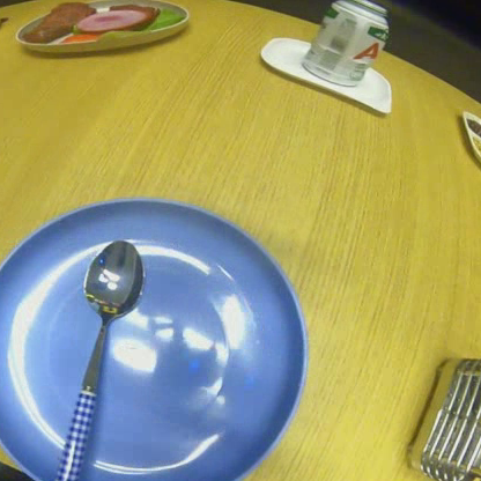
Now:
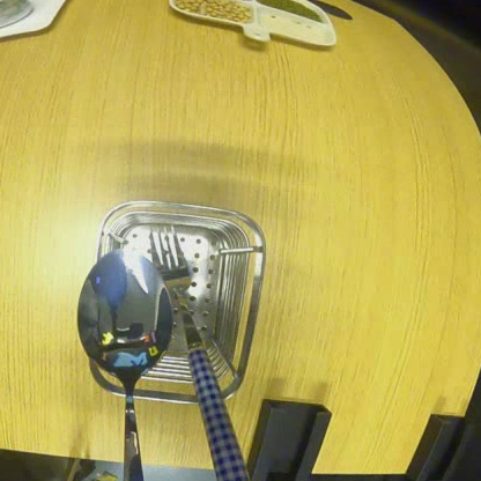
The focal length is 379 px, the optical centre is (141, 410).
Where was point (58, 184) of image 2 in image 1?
[405, 289]
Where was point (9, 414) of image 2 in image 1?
out of view
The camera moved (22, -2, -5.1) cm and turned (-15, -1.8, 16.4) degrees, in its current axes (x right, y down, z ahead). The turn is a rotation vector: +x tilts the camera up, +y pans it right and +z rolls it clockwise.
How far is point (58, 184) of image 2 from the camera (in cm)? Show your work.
Match in image 1: (405, 289)
Lens distortion: too large to triangulate
Depth by eye ≈ 22.4 cm
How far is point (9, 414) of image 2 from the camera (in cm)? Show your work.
Match in image 1: out of view, so can't triangulate
Depth by eye ≈ 30.4 cm
